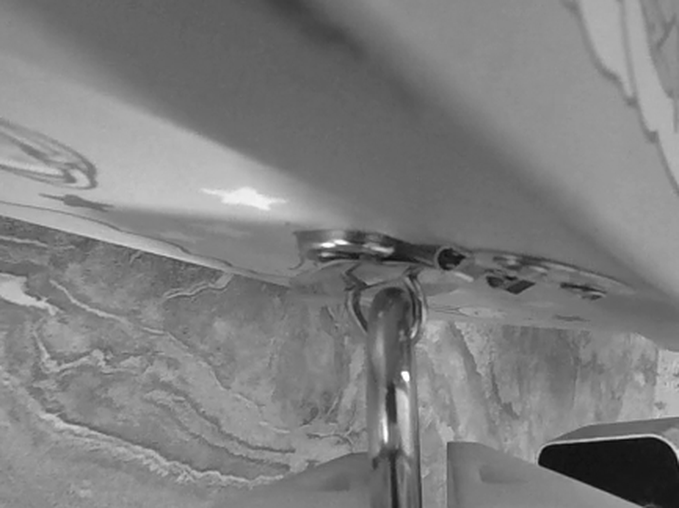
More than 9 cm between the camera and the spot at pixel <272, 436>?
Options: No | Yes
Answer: Yes
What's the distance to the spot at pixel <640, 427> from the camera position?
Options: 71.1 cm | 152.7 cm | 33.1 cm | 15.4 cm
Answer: 15.4 cm
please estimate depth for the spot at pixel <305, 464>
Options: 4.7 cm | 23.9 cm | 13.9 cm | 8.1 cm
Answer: 13.9 cm
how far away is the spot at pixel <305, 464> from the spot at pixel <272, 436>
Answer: 1.4 cm
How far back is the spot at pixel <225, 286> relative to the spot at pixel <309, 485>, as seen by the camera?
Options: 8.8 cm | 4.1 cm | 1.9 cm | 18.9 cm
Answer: 4.1 cm
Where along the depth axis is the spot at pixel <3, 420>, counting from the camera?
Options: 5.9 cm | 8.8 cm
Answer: 8.8 cm
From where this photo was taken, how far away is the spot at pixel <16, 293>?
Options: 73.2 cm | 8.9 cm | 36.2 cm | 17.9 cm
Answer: 8.9 cm
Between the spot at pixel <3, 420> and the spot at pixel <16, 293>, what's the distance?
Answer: 1.7 cm
